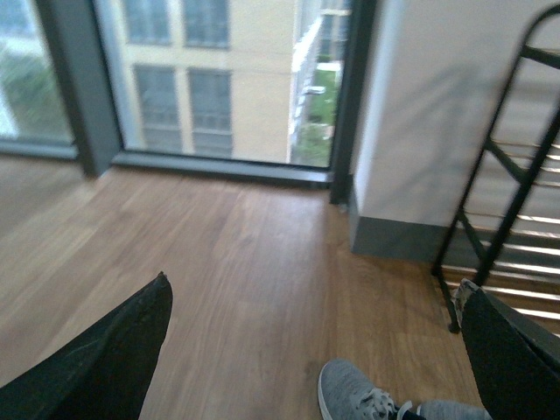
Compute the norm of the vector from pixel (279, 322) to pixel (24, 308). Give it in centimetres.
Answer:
52.5 cm.
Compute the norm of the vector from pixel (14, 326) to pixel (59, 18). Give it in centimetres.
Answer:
79.3 cm.
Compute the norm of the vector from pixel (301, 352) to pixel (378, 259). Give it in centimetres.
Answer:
33.5 cm.
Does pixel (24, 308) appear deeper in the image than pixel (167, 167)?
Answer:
No.
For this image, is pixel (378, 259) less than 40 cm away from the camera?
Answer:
No.
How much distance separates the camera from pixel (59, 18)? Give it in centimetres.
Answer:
93.1 cm.
